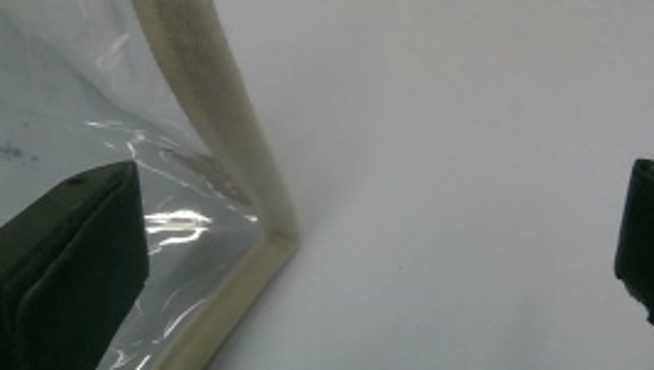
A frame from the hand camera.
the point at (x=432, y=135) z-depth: 21.7 cm.
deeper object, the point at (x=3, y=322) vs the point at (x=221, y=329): The point at (x=221, y=329).
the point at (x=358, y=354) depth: 17.2 cm.
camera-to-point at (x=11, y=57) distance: 18.6 cm.
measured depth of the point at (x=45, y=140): 17.6 cm.
